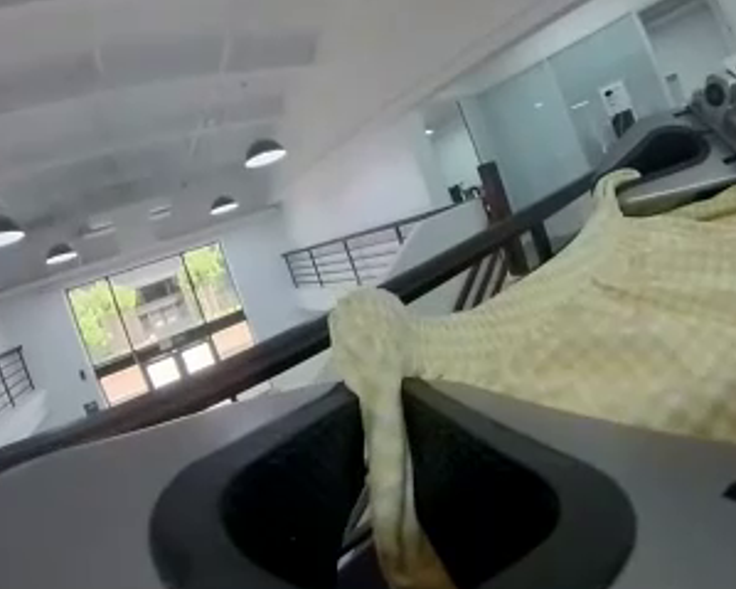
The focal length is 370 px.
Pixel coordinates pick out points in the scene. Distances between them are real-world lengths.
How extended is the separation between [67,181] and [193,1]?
4.116m

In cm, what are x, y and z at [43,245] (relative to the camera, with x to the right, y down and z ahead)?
(-622.3, -58.1, 585.8)

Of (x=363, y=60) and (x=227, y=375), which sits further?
(x=363, y=60)

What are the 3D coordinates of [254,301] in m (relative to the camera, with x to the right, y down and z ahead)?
(-2.376, 0.203, 7.804)

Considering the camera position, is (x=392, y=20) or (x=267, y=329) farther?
(x=267, y=329)

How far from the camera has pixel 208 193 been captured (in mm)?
6953

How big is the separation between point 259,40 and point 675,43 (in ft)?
21.592

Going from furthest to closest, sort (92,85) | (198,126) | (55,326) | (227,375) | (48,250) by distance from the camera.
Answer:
(55,326)
(48,250)
(198,126)
(92,85)
(227,375)

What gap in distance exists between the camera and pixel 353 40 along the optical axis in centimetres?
400.5

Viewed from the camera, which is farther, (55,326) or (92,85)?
(55,326)

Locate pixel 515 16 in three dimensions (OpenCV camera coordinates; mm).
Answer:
(1293, -2317, 2437)

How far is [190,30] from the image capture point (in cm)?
322.2

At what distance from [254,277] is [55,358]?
473.8 cm

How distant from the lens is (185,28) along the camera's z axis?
3.146m

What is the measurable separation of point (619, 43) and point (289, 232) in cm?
681.5

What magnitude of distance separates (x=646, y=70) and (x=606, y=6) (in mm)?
1049

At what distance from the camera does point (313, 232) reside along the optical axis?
23.998 ft

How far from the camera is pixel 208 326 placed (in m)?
8.047

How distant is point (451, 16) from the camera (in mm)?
2874

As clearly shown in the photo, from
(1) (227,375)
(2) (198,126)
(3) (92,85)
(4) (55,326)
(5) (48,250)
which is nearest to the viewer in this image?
(1) (227,375)

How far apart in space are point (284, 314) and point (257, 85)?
479.3cm

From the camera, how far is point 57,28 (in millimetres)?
2321

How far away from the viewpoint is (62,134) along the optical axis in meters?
3.977
